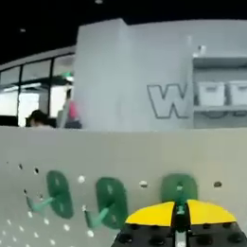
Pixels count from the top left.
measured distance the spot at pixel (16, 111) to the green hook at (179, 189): 4.90 meters.
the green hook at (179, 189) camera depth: 0.13 meters.
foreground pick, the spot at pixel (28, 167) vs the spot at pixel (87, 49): The spot at pixel (28, 167).
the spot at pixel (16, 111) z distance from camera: 4.27 meters.
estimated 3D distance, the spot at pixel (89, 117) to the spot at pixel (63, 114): 0.37 meters.
